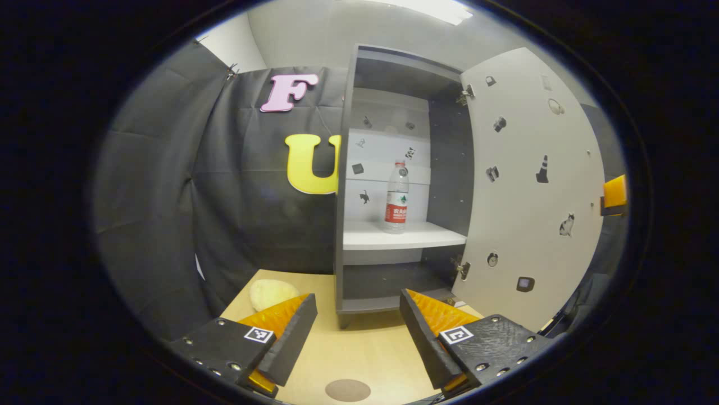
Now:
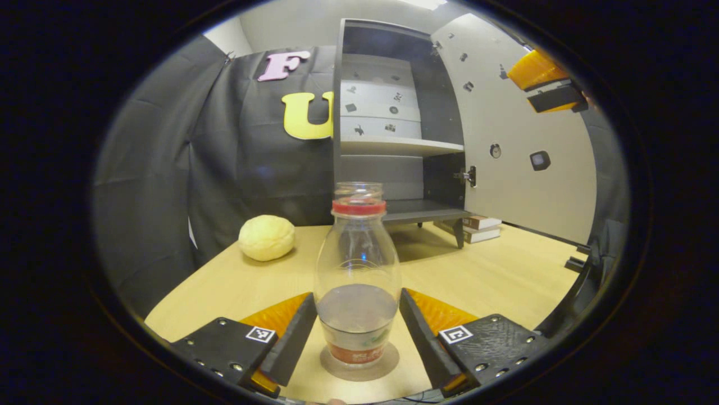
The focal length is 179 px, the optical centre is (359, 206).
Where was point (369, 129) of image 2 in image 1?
[374, 196]
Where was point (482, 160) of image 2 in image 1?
[477, 262]
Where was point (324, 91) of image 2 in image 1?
[331, 134]
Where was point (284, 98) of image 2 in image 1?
[288, 139]
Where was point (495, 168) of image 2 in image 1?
[487, 273]
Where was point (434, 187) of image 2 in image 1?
[432, 256]
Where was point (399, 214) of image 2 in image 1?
[391, 297]
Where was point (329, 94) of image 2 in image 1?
[336, 139]
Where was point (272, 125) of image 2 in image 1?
[274, 173]
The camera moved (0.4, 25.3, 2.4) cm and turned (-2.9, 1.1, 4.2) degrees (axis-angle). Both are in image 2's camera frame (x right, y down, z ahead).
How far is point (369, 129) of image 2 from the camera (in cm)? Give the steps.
Same point in image 1: (374, 196)
Lens distortion: too large to triangulate
Depth ≈ 65.1 cm
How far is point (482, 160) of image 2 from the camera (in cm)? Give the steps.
Same point in image 1: (477, 262)
Lens distortion: too large to triangulate
Depth ≈ 37.2 cm
